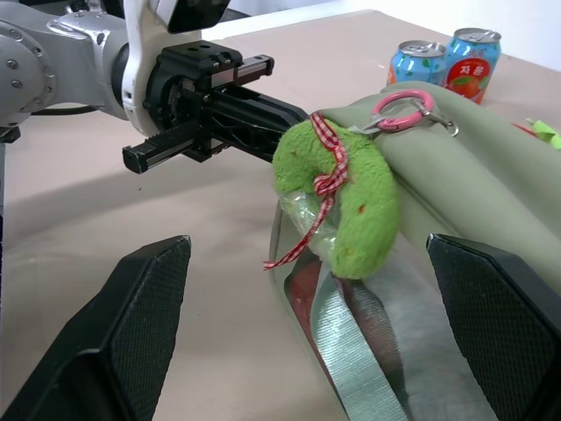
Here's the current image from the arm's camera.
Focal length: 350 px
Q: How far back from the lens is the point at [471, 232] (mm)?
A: 112
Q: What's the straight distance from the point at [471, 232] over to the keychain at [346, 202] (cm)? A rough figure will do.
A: 5
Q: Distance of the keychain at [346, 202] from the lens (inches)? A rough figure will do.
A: 5
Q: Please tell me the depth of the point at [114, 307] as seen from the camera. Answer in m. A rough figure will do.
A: 0.06
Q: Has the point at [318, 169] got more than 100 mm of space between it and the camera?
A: yes
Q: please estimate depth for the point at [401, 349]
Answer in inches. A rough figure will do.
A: 7
